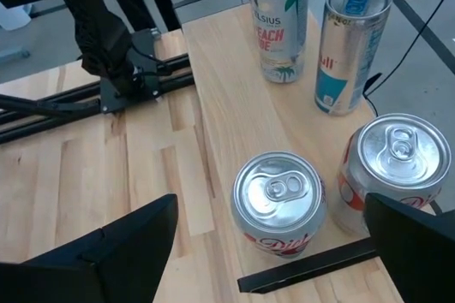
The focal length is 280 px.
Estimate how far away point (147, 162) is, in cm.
51.3
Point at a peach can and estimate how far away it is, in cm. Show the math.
Position in the image: (280, 38)
Edges: (258, 41), (305, 41)
Span in the image = 305 − 258 = 47 px
Real span ≈ 5.3 cm
Distance = focal length × real span / span in the image = 280 × 5.3 / 47 = 31.6 cm
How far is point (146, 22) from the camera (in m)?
0.878
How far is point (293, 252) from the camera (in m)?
0.204
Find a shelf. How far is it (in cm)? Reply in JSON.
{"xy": [233, 128], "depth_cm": 34.5}
